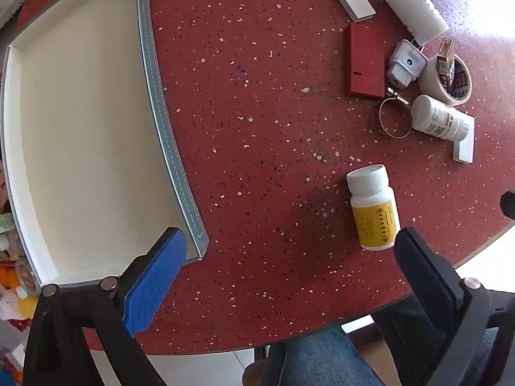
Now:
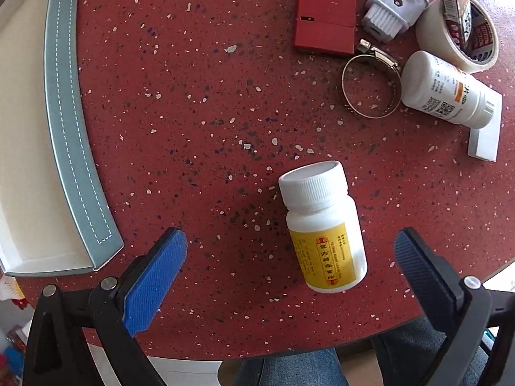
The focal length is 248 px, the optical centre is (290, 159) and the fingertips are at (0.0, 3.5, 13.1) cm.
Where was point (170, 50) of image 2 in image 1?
[259, 85]
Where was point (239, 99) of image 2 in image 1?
[313, 125]
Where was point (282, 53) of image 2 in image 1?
[339, 95]
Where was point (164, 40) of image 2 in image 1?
[253, 77]
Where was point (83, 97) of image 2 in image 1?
[171, 114]
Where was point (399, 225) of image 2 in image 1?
[413, 208]
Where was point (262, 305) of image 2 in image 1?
[323, 278]
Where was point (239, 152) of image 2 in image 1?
[314, 161]
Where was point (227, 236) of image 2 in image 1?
[303, 222]
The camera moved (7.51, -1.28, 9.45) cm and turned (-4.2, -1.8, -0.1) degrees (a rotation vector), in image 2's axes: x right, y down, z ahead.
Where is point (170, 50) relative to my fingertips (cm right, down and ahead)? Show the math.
Match in image 1: (259, 85)
Lens distortion: too large to triangulate
Depth ≈ 18.1 cm
Right of the camera ≈ -10.3 cm
Down from the camera ≈ -9.4 cm
Offset = (right, down, depth) - fingertips = (-10.3, -9.4, 18.1) - (0.0, 3.5, 13.1) = (-10.3, -12.9, 5.0) cm
Would closing now pinch that exact spot? no
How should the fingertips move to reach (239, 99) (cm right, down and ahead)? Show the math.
Match in image 1: (313, 125)
Lens distortion: small
Corrected for the turn = (313, 125) rotated by (4.2, 1.8, 0.1) degrees = (321, 106)
Shift in x = 321 - 239 = 82 px
Pixels from centre = 321 - 290 = 31 px
Depth = (focal length · move right - pixels from centre · move ahead) / shift = (248 · 7.51 - 31 · 9.45) / 82 = (1862.48 - 292.95) / 82 = 1569.53 / 82 = 19.1 cm
Right of the camera ≈ -4.1 cm
Down from the camera ≈ -4.7 cm
Offset = (right, down, depth) - fingertips = (-4.1, -4.7, 19.1) - (0.0, 3.5, 13.1) = (-4.1, -8.2, 6.0) cm
Would closing now pinch that exact spot? no
